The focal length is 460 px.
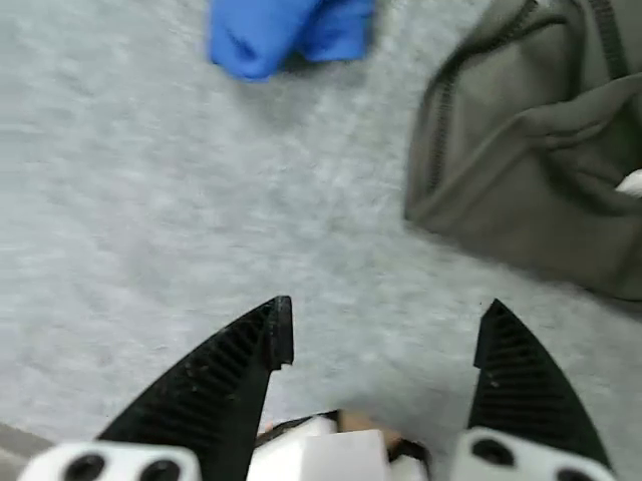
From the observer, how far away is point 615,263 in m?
0.225

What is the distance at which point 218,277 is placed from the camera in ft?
0.823

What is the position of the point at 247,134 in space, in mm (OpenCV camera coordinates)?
(-31, -51, 232)

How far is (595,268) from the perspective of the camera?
8.96 inches

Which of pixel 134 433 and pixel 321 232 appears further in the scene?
pixel 321 232

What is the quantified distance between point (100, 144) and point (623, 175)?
0.257 m

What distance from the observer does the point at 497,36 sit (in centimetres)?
20.6

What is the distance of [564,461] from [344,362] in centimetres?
19.1

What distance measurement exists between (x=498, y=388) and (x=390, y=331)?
0.161 m

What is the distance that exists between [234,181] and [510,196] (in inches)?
5.36

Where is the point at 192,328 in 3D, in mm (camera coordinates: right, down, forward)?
(-66, 52, 259)

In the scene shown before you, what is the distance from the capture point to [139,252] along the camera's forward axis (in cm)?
25.0

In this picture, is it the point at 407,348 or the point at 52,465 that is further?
the point at 407,348

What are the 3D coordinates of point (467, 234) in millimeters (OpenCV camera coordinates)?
(79, 0, 227)

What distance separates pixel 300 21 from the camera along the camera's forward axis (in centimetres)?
18.8

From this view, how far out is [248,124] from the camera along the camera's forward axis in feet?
0.757

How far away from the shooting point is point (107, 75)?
0.231m

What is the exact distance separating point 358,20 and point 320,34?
1.8 centimetres

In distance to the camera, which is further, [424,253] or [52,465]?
[424,253]

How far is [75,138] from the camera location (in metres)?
0.239

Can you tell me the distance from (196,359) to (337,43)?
161mm
